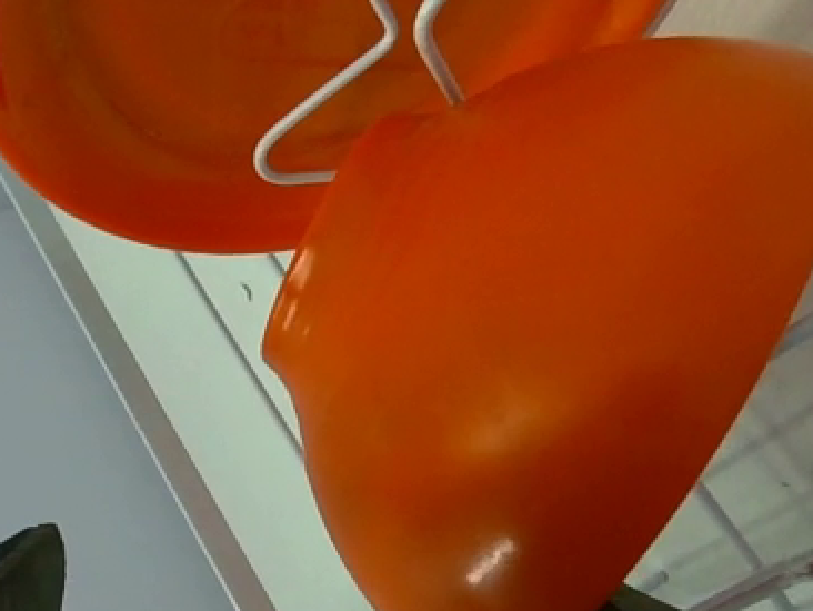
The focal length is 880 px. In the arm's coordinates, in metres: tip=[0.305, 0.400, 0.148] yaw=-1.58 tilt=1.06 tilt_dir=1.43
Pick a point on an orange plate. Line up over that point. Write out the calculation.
Orange plate: pixel (225, 36)
Going straight down, the gripper lands at: (783, 310)
Error right in the image ~ -0.070 m
Error up in the image ~ 0.055 m
Image right, in the arm's axes = (cos(yaw), sin(yaw)) = (cos(-1.58), sin(-1.58)) = (-0.009, -1.000)
Image up, in the arm's axes = (-sin(yaw), cos(yaw)) = (1.000, -0.009)
Move = error right * image right + error up * image up = -0.070 * (-0.009, -1.000) + 0.055 * (1.000, -0.009) = (0.056, 0.070) m
Goal = tip + move = (0.305, 0.400) + (0.056, 0.070) = (0.361, 0.470) m
Length of the move = sqrt(0.056**2 + 0.070**2) = 0.090 m
Lined up before the move (within 0.02 m)? 0.090 >= 0.02, so no
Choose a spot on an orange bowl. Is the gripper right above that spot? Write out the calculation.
Orange bowl: pixel (580, 347)
Going straight down, the gripper lands at: (783, 310)
Error right in the image ~ 0.035 m, ignoring height (the point only appears left of the landing spot because of the viewpoint)
Error up in the image ~ 0.057 m, ignoring height (the point only appears below the landing spot because of the viewpoint)
Image right, in the arm's axes = (cos(yaw), sin(yaw)) = (cos(-1.58), sin(-1.58)) = (-0.009, -1.000)
Image up, in the arm's axes = (-sin(yaw), cos(yaw)) = (1.000, -0.009)
Move = error right * image right + error up * image up = 0.035 * (-0.009, -1.000) + 0.057 * (1.000, -0.009) = (0.057, -0.036) m
Goal = tip + move = (0.305, 0.400) + (0.057, -0.036) = (0.362, 0.364) m
Length of the move = sqrt(0.057**2 + (-0.036)**2) = 0.067 m
Lined up (within 0.02 m)? 0.067 >= 0.02, so no
